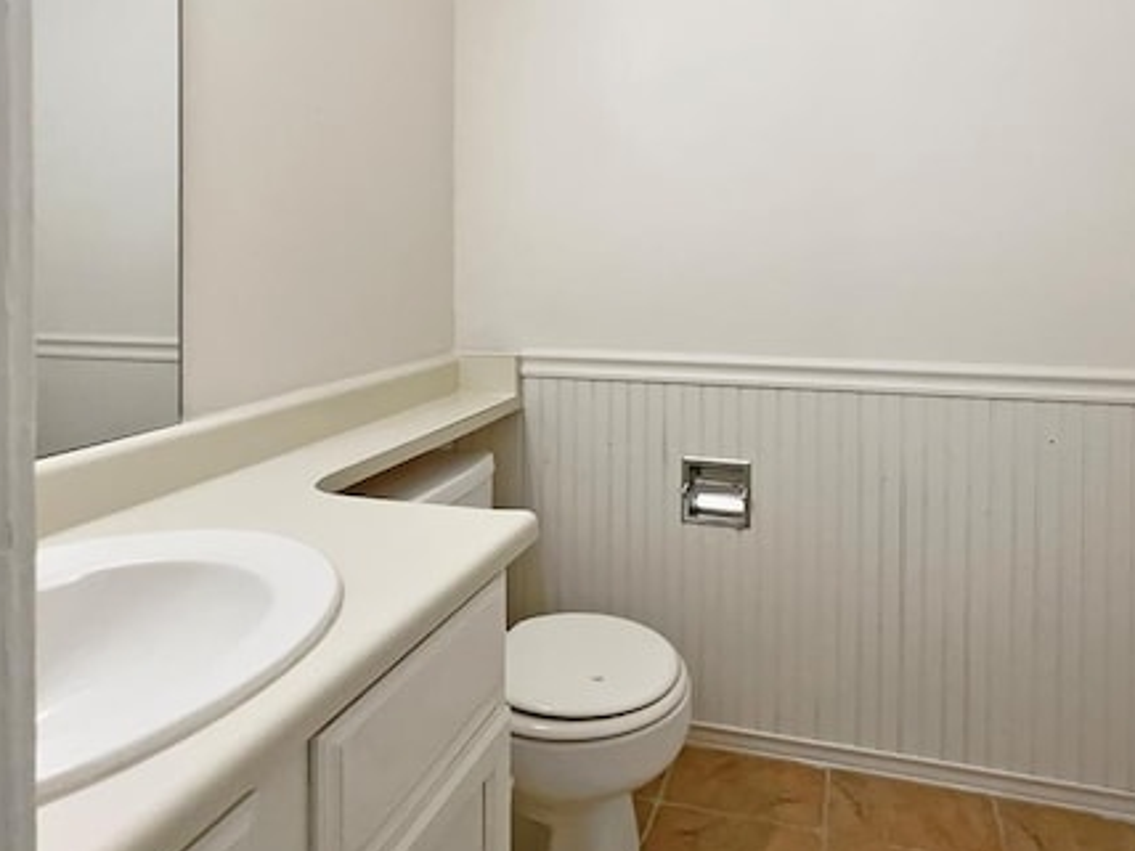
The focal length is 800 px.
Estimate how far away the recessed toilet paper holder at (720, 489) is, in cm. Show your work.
Opposite edges: (716, 459), (716, 527)
Actual size: about 15.7 cm
Size in pixels = 527 - 459 = 68 px
Distance from the camera = focal length * actual size / size in pixels = 800 * 15.7 / 68 = 184.7 cm
